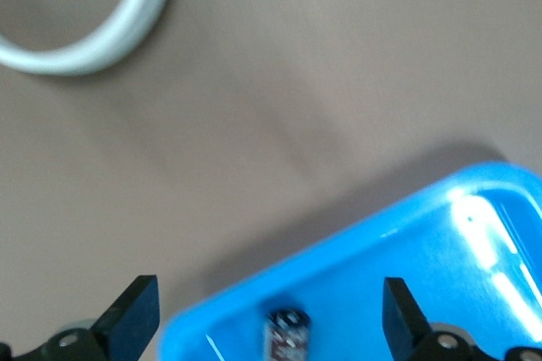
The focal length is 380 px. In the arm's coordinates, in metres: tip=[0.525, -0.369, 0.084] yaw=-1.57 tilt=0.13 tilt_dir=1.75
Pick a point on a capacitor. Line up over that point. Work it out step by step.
Capacitor: pixel (289, 356)
Spot straight below the gripper: (296, 231)
Gap right in the picture ~ -0.003 m
Gap up in the picture ~ -0.072 m
Picture right, in the arm's axes = (cos(yaw), sin(yaw)) = (cos(-1.57), sin(-1.57)) = (0.001, -1.000)
Picture up, in the arm's axes = (-sin(yaw), cos(yaw)) = (1.000, 0.001)
Move = gap right * picture right + gap up * picture up = -0.003 * (0.001, -1.000) + (-0.072) * (1.000, 0.001) = (-0.072, 0.003) m
Target = tip + move = (0.525, -0.369) + (-0.072, 0.003) = (0.453, -0.366) m
Distance to move = sqrt((-0.072)**2 + 0.003**2) = 0.072 m
Lined up before moving (within 0.02 m)? 0.072 >= 0.02, so no
